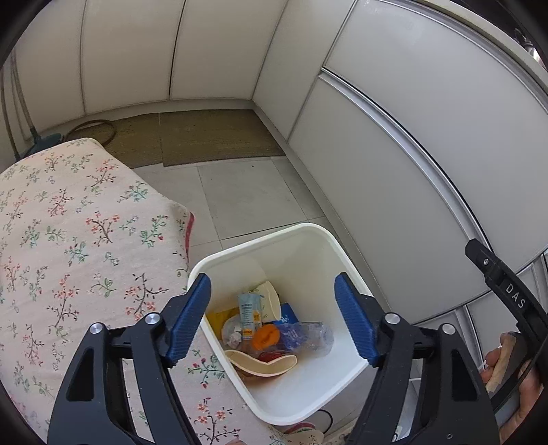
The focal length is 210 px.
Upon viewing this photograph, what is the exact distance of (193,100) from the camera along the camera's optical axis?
31.49 inches

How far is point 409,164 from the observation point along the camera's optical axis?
37.6 cm

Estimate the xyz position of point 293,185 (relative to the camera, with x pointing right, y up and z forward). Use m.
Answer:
(0.070, 0.140, 0.763)

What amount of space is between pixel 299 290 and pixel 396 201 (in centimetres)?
29.8

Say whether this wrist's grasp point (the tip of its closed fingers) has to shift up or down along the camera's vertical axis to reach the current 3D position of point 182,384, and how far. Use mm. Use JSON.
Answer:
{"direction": "down", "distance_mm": 125}

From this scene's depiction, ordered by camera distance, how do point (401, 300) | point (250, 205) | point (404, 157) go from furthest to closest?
point (250, 205) → point (401, 300) → point (404, 157)

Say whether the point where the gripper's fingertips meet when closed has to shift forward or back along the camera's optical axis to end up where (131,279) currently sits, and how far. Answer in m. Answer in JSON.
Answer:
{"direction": "forward", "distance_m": 0.061}

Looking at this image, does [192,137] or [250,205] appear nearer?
[250,205]

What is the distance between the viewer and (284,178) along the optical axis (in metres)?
0.77

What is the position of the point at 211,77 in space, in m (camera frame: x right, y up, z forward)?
(-0.269, 0.631, 0.724)

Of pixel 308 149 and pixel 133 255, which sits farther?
pixel 308 149

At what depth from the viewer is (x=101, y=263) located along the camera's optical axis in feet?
0.61

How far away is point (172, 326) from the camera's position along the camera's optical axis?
0.07m

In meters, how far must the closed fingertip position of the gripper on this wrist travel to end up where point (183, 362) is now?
0.14

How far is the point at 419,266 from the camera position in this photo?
0.39 metres

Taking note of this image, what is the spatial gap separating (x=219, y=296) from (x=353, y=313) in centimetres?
30.9

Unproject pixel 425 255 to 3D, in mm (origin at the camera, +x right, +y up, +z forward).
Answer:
(337, -72, 380)

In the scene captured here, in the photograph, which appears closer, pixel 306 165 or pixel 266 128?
pixel 306 165

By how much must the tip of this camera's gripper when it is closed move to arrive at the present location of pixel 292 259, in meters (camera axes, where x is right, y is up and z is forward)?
(0.033, -0.027, 0.231)

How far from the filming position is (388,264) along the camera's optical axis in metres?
0.47

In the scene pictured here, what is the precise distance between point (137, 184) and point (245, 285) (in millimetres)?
264

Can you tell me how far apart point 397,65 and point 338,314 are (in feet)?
1.78

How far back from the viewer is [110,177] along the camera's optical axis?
0.853 feet

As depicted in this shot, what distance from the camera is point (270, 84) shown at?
75.3cm

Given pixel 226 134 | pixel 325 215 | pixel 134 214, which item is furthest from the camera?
pixel 226 134

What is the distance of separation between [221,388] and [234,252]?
16.0cm

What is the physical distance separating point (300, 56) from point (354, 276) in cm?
71.2
